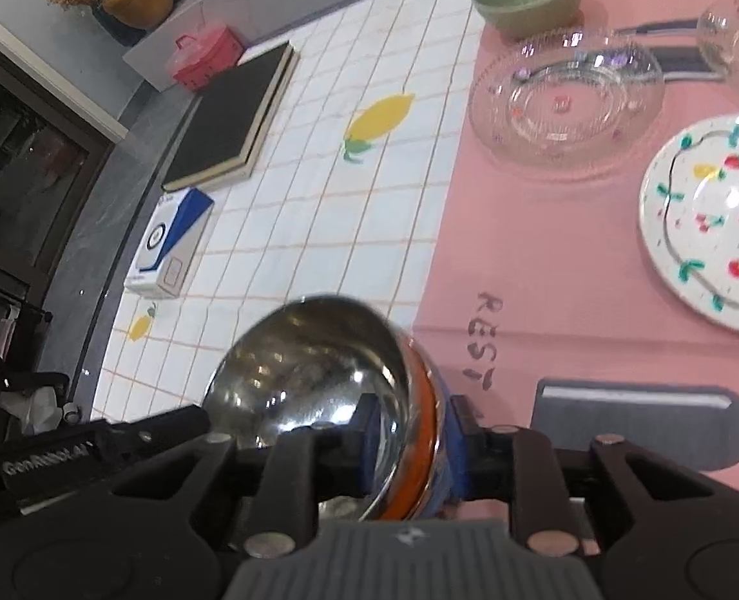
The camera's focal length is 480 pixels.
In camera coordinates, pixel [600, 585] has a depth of 1.8 in.
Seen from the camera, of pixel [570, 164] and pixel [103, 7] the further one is pixel [103, 7].
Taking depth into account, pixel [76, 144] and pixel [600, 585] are 106.4 in apart.
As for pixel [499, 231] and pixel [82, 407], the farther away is pixel [82, 407].
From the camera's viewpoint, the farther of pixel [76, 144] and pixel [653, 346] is pixel [76, 144].
